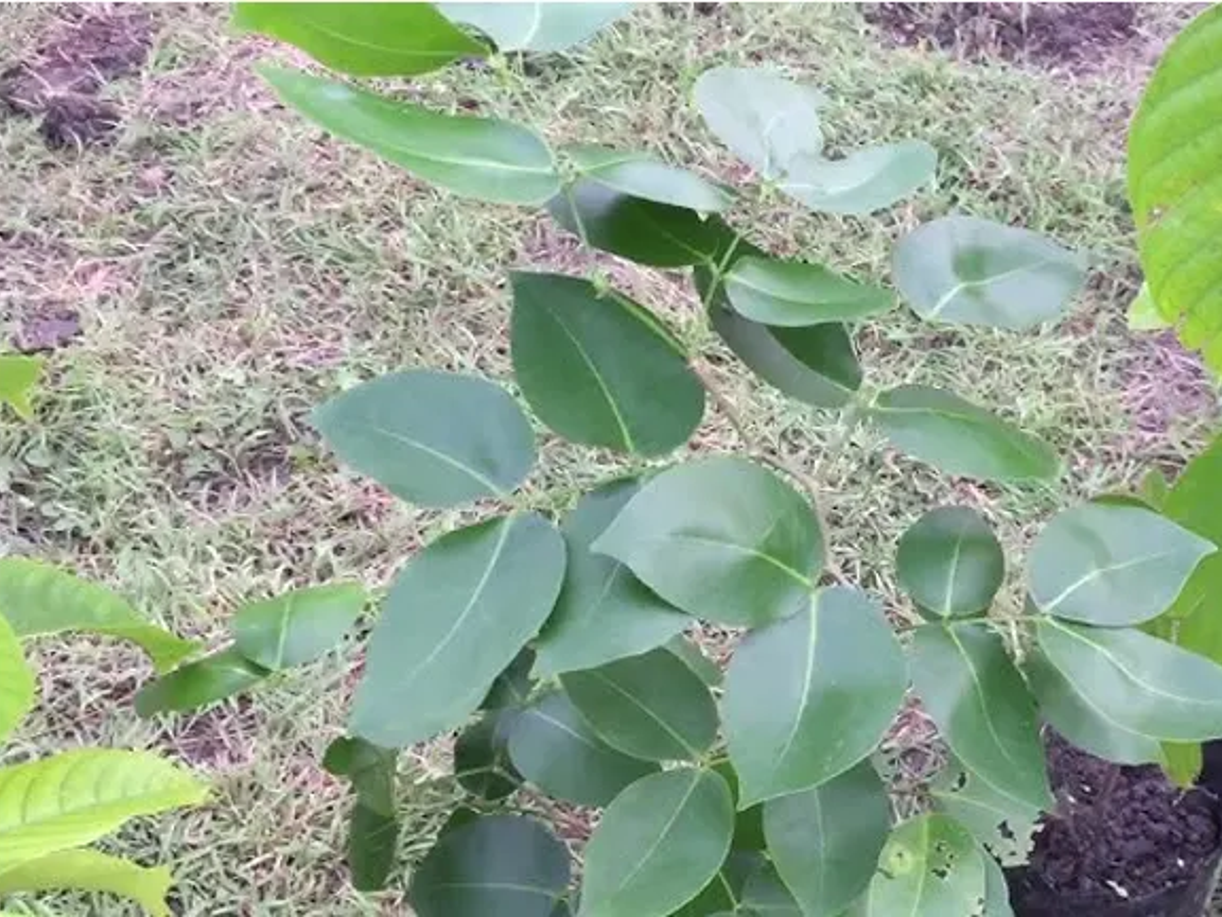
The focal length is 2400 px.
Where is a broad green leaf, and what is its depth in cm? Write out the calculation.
Position in the image: (429, 141)
Edges: (259, 73), (561, 187)
Size in pixels = sqrt((561 - 259)^2 + (187 - 73)^2) = 323 px
Real size: about 10.8 cm
Depth = focal length * real size / size in pixels = 2400 * 10.8 / 323 = 80.2 cm
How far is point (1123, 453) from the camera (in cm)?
153.7
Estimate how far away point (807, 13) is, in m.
1.847
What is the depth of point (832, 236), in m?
1.647
